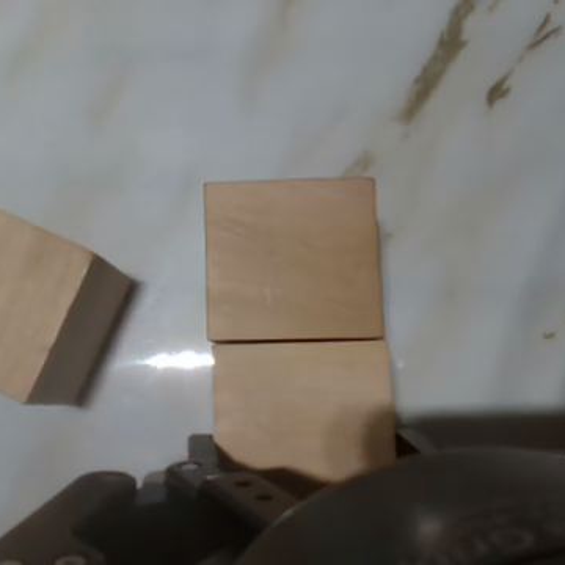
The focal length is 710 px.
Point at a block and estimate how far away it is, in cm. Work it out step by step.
Location: (305, 411)
Edge pixels: (213, 415), (394, 410)
Size in pixels = sqrt((394 - 213)^2 + (415 - 410)^2) = 181 px
True size: about 5.0 cm
Depth = focal length * true size / size in pixels = 710 * 5.0 / 181 = 19.6 cm
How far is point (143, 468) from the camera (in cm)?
25.1
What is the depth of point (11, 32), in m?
0.28
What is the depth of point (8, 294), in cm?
21.6
